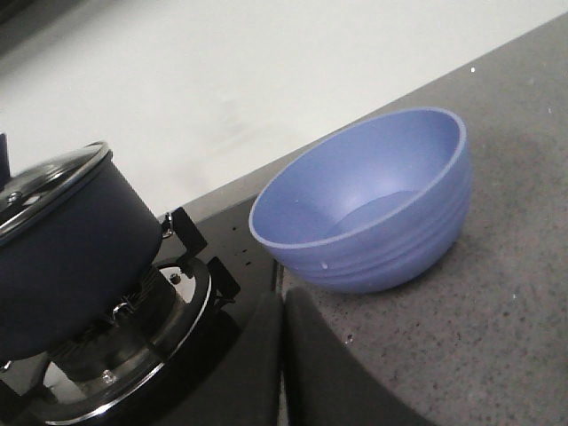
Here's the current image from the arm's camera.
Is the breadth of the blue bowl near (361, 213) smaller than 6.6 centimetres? No.
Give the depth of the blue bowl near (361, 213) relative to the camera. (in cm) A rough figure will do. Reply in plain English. The picture puts the blue bowl near (361, 213) at a depth of 35 centimetres.
